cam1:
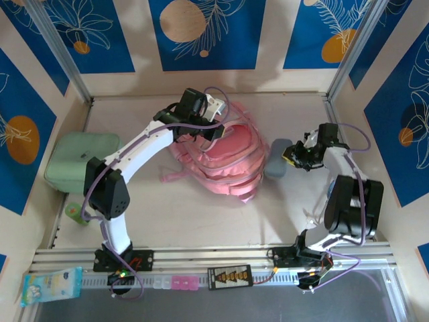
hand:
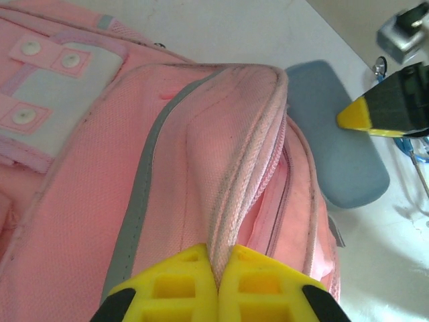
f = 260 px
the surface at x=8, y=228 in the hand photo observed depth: 194 mm
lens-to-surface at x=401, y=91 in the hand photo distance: 253 mm
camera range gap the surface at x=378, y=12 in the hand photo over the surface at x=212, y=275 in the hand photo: 426 mm
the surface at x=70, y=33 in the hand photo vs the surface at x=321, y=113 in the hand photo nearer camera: The surface at x=70, y=33 in the hand photo
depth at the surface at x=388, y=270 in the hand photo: 369 mm
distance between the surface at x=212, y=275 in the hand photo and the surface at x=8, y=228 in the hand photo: 198 mm
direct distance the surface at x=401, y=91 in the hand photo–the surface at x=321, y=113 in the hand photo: 77 mm
